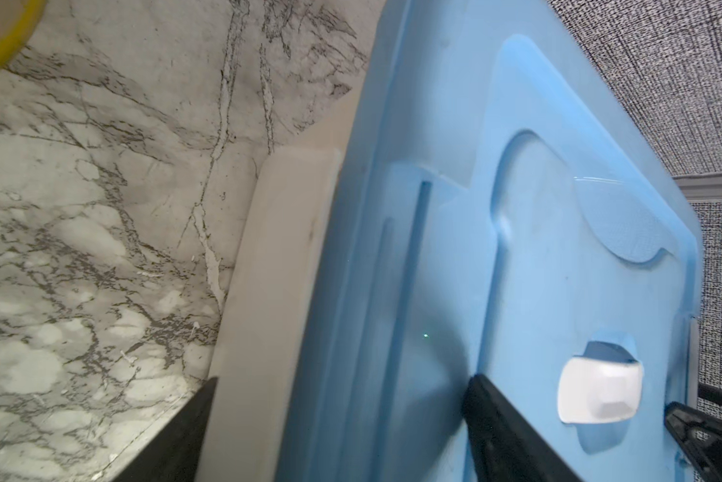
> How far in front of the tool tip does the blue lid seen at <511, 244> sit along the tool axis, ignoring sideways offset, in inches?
1.0
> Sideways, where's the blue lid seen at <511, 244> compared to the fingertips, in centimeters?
5.4 to the right
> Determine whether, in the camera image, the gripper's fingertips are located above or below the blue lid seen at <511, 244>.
below
